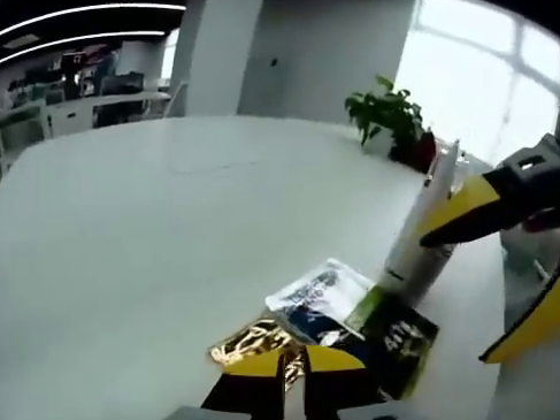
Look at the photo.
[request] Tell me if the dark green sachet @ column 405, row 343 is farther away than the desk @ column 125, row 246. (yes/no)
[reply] No
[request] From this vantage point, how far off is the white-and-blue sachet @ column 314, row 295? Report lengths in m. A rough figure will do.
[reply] 0.23 m, roughly.
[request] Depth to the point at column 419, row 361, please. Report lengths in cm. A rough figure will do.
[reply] Estimated at 17 cm.
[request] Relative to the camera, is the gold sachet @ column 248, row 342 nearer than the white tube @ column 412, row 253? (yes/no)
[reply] Yes
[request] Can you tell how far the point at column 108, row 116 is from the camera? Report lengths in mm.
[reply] It's roughly 2457 mm from the lens.
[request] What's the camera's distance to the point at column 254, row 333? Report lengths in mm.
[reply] 182 mm from the camera.
